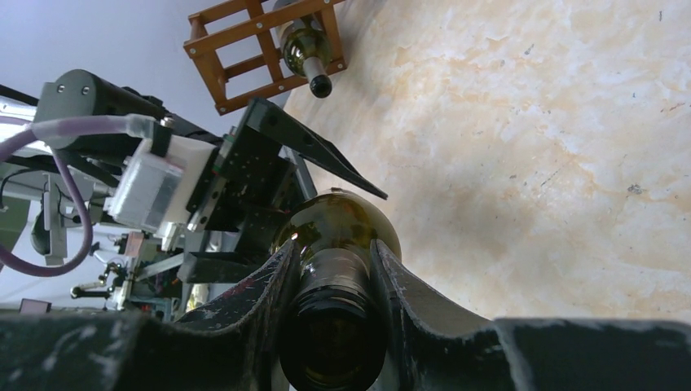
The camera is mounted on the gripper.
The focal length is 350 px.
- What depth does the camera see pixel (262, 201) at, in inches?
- approximately 12.0 inches
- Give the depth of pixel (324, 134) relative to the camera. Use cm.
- approximately 60.4 centimetres
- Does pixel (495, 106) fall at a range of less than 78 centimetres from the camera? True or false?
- true
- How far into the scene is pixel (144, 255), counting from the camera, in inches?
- approximately 127.0 inches
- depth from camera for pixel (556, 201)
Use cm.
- approximately 26.2 centimetres
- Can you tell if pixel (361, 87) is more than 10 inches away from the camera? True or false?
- true
